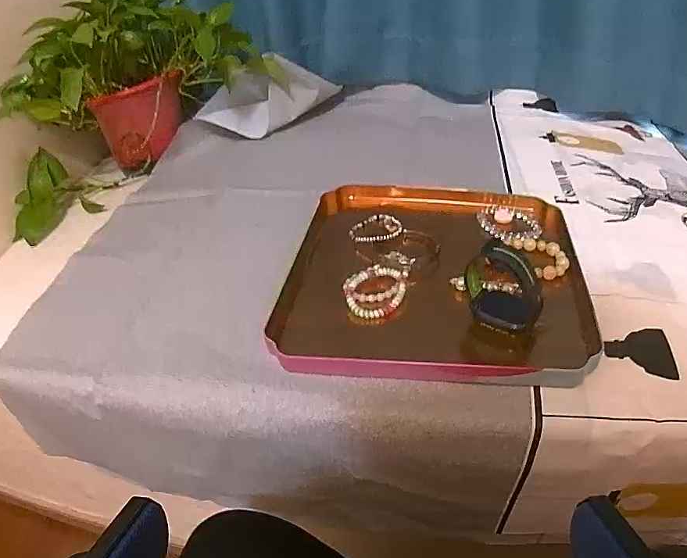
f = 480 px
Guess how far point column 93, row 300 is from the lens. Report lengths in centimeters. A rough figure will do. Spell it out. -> forty-five centimetres
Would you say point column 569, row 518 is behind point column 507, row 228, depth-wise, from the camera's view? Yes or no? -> no
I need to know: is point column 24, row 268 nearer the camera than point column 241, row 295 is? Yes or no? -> no
